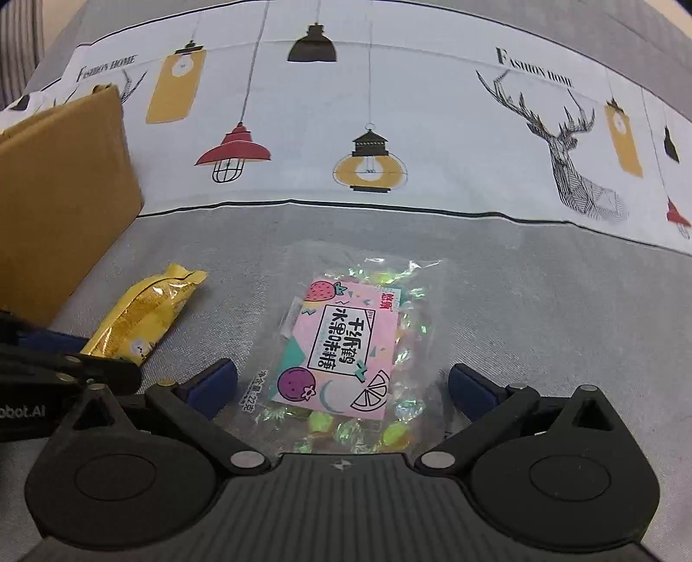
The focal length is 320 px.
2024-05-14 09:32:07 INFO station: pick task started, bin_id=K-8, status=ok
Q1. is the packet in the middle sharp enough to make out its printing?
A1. yes, it's in focus enough that the larger printing is clear.

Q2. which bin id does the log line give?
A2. the log line gives bin id K-8.

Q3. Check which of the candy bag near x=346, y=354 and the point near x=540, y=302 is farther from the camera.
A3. The more distant is the point near x=540, y=302.

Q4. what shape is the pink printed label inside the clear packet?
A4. it's roughly rectangular.

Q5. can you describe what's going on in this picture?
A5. a black gripper with two open jaws is reaching toward a clear packet with a colourful fruit-themed label, lying on a grey cloth. a shiny yellow wrapper and part of a cardboard box are off to the left. behind them the cloth has a white band printed with hanging lamps and a deer.

